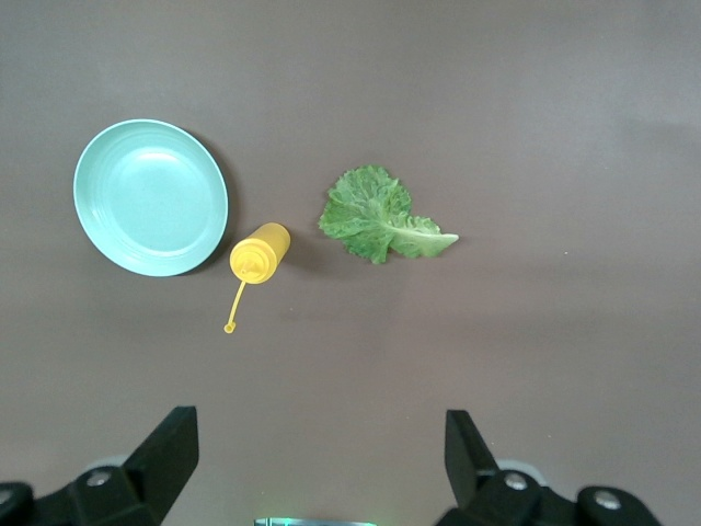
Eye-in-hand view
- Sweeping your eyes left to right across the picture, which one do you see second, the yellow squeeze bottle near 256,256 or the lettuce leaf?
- The lettuce leaf
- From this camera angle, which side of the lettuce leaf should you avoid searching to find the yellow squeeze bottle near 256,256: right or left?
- Right
